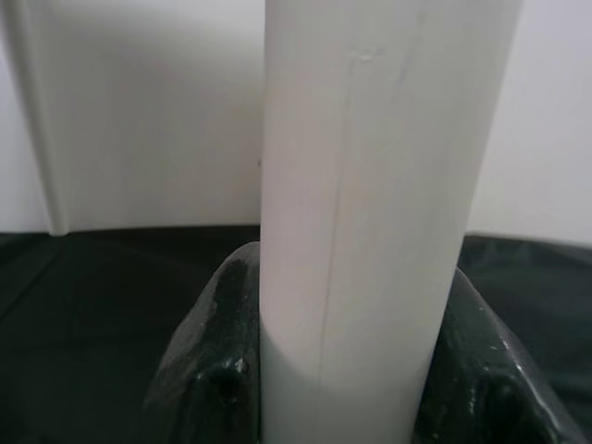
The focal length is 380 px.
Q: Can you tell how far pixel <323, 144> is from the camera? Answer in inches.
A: ~2.1 inches
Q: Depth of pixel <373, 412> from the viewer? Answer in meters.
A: ~0.061 meters
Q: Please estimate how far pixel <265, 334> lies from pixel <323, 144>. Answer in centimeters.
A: ~3.3 centimeters
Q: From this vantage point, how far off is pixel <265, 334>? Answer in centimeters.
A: ~6.3 centimeters
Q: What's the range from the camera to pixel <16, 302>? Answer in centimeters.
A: ~34.9 centimeters
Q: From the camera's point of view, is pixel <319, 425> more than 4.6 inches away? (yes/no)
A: no
